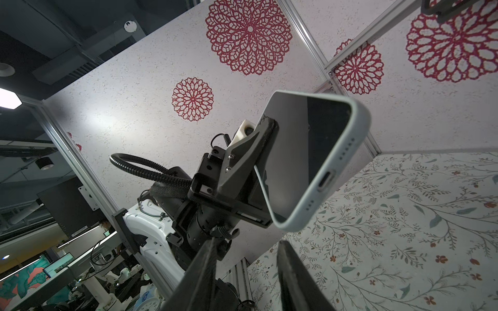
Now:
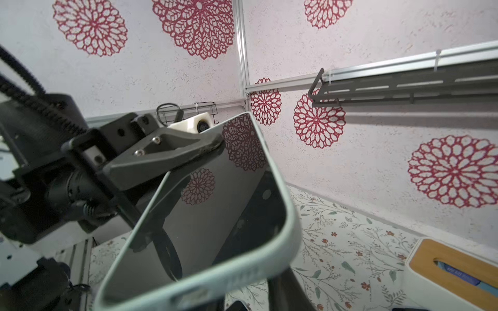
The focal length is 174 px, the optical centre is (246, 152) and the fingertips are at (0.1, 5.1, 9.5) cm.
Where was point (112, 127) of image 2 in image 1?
[203, 167]
